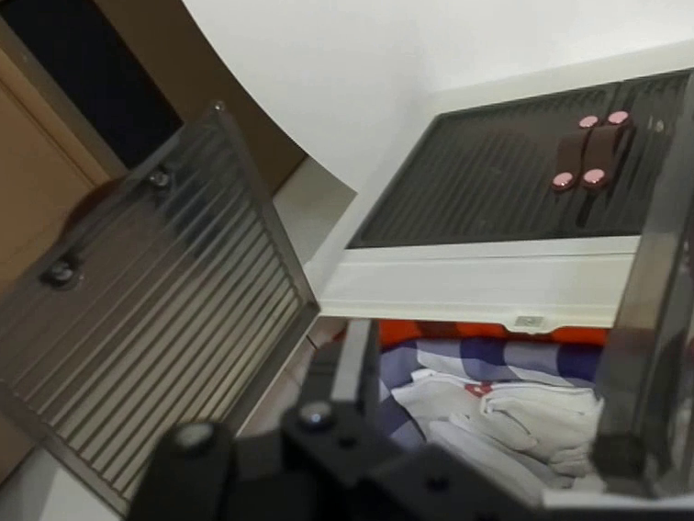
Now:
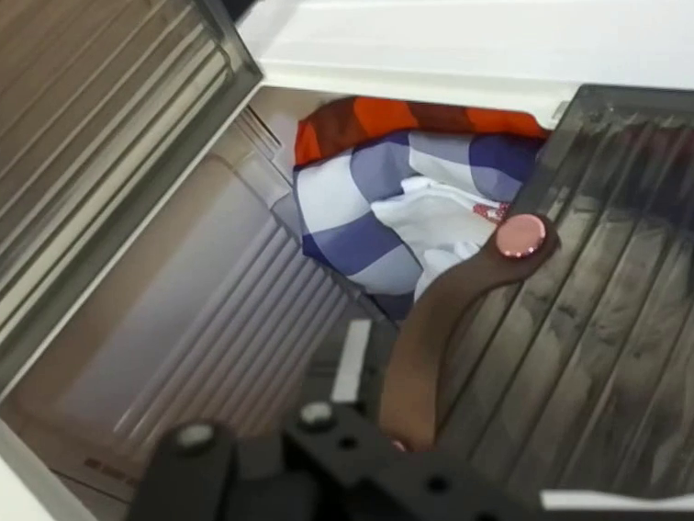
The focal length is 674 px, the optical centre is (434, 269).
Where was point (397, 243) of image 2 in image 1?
[408, 418]
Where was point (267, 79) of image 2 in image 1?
[323, 311]
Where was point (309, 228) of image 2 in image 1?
hidden
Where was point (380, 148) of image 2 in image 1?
[397, 351]
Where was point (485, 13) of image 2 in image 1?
[466, 269]
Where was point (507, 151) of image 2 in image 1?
[484, 347]
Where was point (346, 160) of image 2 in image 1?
hidden
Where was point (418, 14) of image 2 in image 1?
[423, 270]
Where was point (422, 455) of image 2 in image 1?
on the gripper
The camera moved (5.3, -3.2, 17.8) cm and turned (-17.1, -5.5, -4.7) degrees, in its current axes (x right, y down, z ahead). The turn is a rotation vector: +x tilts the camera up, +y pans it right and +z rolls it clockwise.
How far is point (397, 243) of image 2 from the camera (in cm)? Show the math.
Match in image 1: (408, 418)
Lens distortion: small
Without the rotation = (408, 418) rotated by (17.1, 5.5, 4.7) degrees = (469, 215)
Disparity in x = 469 - 397 = 72 px
Pixels from centre = 469 - 434 = 35 px
Depth = (focal length * move right - pixels from centre * move ahead) / disparity = (674 * 5.3 - 35 * 17.8) / 72 = (3572.2 - 623) / 72 = 2949.2 / 72 = 41.0 cm
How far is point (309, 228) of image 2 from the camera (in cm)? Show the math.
Match in image 1: hidden, so can't triangulate
Depth by eye ≈ 41.5 cm
